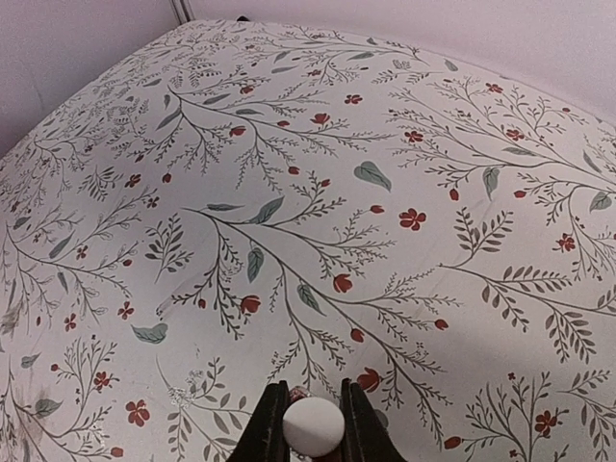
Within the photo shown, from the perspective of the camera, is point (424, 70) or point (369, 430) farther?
point (424, 70)

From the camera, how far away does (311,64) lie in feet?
1.10

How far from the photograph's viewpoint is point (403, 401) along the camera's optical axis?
5.39 inches

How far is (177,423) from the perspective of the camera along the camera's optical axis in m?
0.14

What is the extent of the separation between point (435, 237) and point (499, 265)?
0.04 metres

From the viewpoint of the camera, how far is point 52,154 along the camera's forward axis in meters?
0.34

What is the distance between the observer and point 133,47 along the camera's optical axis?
1.838ft

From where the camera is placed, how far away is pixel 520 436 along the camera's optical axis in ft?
0.37

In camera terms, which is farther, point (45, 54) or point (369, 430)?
point (45, 54)

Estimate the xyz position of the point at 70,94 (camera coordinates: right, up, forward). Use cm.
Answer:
(-47.9, 26.9, 50.1)

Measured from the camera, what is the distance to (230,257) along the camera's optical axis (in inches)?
7.91

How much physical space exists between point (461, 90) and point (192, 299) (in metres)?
0.29

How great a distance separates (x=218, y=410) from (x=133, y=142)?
0.912ft

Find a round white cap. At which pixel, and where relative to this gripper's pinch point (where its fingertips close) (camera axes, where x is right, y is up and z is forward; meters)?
(313, 424), offset (0.000, 0.005, -0.024)

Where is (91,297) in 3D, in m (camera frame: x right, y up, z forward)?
(-0.157, -0.050, 0.198)

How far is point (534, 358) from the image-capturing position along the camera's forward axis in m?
0.13

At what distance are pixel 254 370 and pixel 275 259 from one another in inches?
2.64

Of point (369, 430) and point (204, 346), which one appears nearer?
point (369, 430)
